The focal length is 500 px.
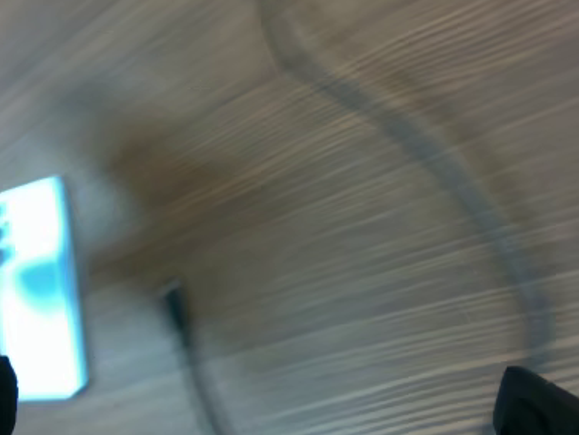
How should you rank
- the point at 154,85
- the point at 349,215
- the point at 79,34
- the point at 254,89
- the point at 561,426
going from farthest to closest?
the point at 79,34 → the point at 154,85 → the point at 254,89 → the point at 349,215 → the point at 561,426

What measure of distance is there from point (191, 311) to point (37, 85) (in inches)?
7.94

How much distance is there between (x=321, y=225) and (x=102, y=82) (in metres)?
0.179

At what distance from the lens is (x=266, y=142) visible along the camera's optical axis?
27.4 cm

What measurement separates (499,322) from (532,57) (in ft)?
0.387

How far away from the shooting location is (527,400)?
0.289ft

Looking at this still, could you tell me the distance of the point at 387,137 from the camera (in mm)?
249

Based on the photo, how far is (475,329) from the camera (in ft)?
0.765

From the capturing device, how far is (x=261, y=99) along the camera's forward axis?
10.83 inches

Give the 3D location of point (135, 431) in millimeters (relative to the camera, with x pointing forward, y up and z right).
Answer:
(308, -134, -96)

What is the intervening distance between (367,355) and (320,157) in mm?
103

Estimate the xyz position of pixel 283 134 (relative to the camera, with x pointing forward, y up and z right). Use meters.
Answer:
(0.270, 0.045, -0.004)

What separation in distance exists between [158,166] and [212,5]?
0.101m

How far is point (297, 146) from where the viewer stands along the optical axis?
26.7cm

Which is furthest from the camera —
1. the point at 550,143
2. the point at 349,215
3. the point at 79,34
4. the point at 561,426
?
the point at 79,34

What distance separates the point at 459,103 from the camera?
236 mm

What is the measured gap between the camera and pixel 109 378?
0.316 metres

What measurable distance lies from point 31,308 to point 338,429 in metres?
0.229

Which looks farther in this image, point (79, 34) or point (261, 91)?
point (79, 34)

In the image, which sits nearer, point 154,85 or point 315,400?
point 315,400

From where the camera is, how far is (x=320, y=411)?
261 millimetres

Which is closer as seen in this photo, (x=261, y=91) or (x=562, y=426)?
(x=562, y=426)

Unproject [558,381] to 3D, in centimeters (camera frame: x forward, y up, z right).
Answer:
(22.1, -7.0, 11.4)
